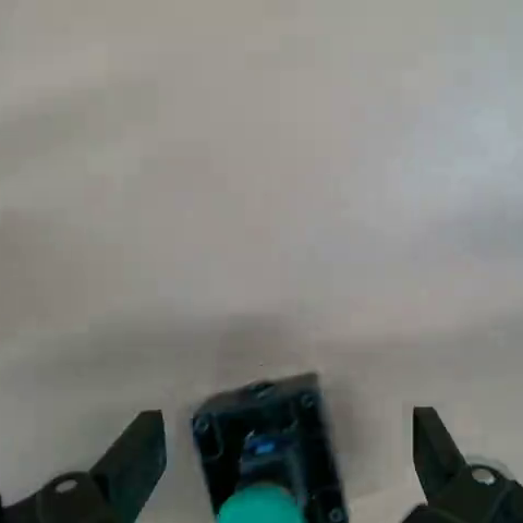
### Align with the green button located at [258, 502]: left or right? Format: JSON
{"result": "left"}

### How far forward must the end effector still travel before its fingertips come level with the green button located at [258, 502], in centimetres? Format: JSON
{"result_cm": 3.0}

